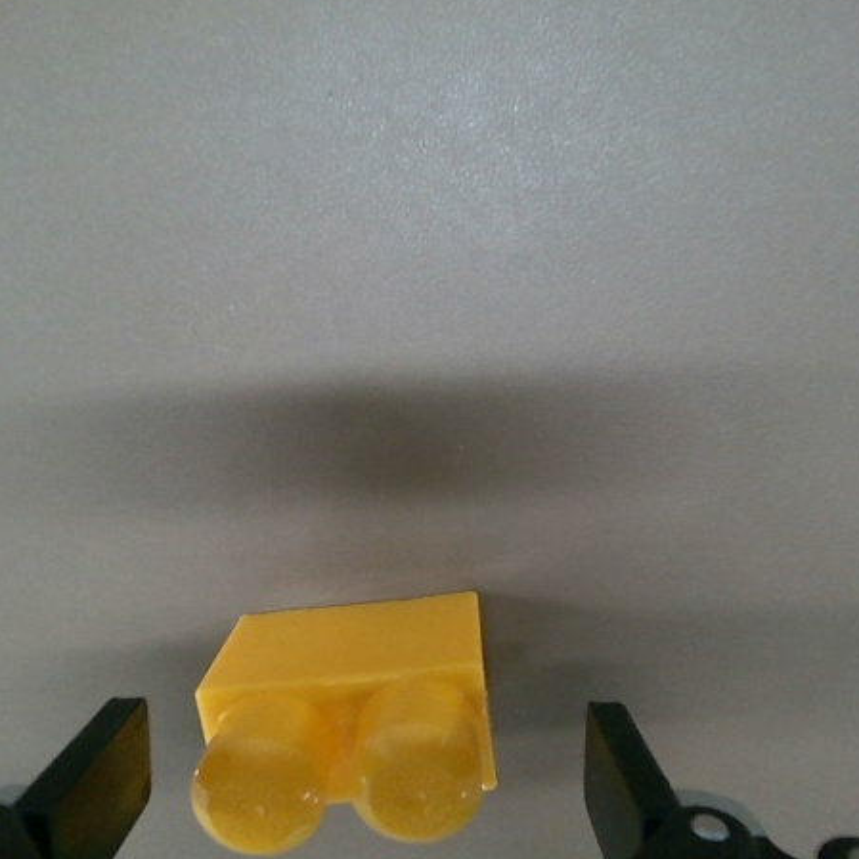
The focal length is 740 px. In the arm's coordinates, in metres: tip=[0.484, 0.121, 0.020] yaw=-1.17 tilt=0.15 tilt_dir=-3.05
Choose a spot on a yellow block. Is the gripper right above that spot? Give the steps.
Yellow block: pixel (354, 706)
Spot straight below the gripper: (370, 719)
Gap right in the image ≈ -0.002 m
Gap up in the image ≈ 0.008 m
Image right, in the arm's axes = (cos(yaw), sin(yaw)) = (cos(-1.17), sin(-1.17)) = (0.390, -0.921)
Image up, in the arm's axes = (-sin(yaw), cos(yaw)) = (0.921, 0.390)
Move = gap right × image right + gap up × image up = -0.002 × (0.390, -0.921) + 0.008 × (0.921, 0.390) = (0.007, 0.005) m
Goal = tip + move = (0.484, 0.121) + (0.007, 0.005) = (0.491, 0.126) m
Length of the move = √(0.007² + 0.005²) = 0.009 m
Lined up (within 0.02 m)? 0.009 < 0.02, so yes
